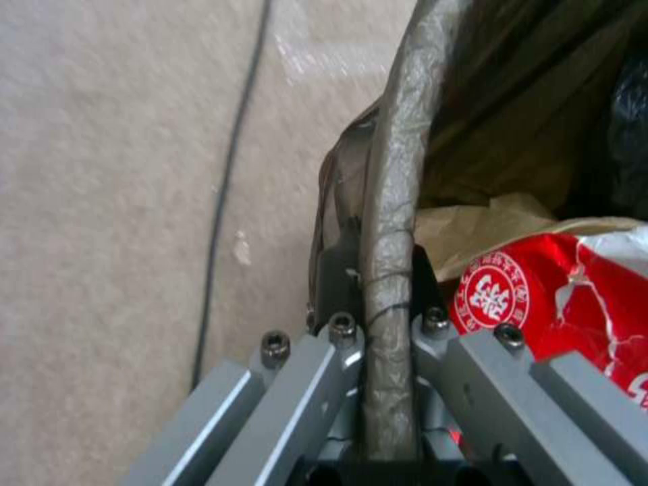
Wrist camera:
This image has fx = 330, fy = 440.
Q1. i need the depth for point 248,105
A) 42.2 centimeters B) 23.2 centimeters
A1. A

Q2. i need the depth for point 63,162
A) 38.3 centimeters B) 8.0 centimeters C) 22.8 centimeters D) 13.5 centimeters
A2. A

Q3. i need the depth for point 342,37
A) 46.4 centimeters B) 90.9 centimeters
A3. A

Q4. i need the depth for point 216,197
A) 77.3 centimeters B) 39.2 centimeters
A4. B

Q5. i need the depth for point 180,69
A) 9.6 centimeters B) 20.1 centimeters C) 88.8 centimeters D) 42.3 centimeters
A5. D

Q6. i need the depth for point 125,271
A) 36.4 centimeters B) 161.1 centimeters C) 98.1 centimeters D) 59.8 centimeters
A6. A

